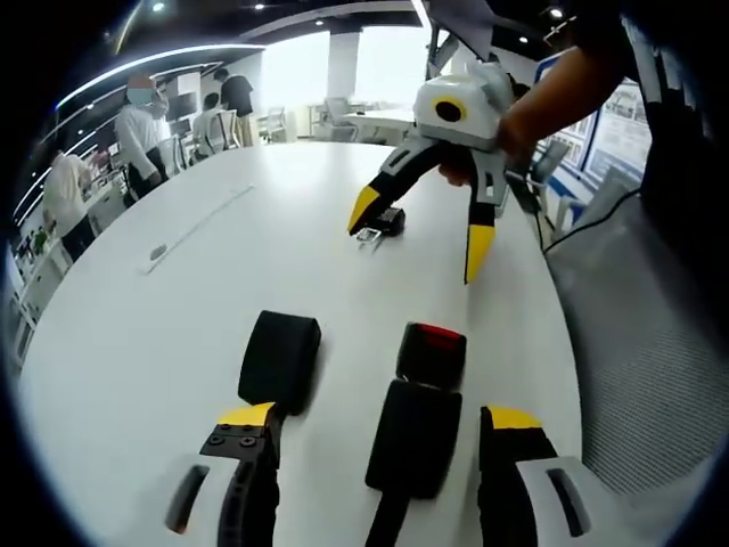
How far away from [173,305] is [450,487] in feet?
1.056

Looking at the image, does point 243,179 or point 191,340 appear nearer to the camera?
point 191,340

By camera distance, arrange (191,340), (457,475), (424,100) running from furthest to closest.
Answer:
1. (191,340)
2. (424,100)
3. (457,475)

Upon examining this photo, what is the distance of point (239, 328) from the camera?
19.9cm

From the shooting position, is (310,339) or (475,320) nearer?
(310,339)

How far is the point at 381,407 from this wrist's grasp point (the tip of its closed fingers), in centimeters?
5.4

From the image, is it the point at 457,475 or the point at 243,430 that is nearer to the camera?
the point at 243,430

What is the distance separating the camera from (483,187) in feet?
0.601

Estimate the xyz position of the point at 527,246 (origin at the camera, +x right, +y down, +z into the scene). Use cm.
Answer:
(24.5, -7.1, 32.7)

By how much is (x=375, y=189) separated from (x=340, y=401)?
0.624 ft

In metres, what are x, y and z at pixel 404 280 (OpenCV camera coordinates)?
(0.032, -0.011, 0.253)

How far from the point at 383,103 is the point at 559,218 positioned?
405.5 cm

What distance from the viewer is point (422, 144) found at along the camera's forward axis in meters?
0.207

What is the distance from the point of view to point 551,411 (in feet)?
0.501

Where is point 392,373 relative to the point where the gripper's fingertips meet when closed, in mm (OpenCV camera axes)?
(10, 6, 66)

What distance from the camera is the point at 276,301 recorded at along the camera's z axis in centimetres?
22.5

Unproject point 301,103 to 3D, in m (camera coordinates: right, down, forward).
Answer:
(-1.414, -3.612, 3.435)

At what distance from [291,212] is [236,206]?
125 mm

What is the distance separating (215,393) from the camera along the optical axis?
0.153m

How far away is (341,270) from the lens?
260 millimetres

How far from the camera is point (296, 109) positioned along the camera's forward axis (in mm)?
3205

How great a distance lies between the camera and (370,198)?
0.220m

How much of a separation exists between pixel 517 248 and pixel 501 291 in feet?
0.381

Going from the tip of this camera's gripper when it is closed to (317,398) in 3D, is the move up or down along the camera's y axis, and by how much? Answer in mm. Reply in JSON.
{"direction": "down", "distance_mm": 21}

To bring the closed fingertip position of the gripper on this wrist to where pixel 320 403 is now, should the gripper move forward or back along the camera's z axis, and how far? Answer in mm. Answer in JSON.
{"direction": "forward", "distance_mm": 45}

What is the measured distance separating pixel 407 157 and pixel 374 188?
47 mm

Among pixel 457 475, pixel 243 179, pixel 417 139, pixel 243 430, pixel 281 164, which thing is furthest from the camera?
pixel 281 164
